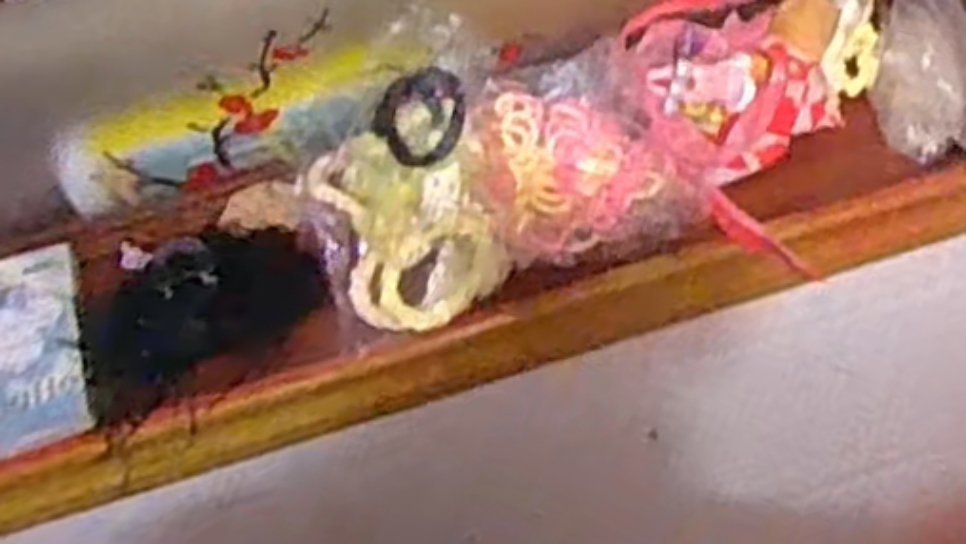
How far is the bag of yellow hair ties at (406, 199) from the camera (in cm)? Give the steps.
Edges: (386, 89), (454, 320)
True size ≈ 12.1 cm
Apparent size = sqrt((454 - 386)^2 + (320 - 89)^2) = 241 px
Focal length ≈ 1270 px
Depth = focal length * true size / apparent size = 1270 * 12.1 / 241 = 63.8 cm
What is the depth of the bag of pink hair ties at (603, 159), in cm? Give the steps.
Edges: (503, 242), (705, 171)
True size ≈ 11.2 cm
Apparent size = sqrt((705 - 503)^2 + (242 - 171)^2) = 214 px
Depth = focal length * true size / apparent size = 1270 * 11.2 / 214 = 66.5 cm
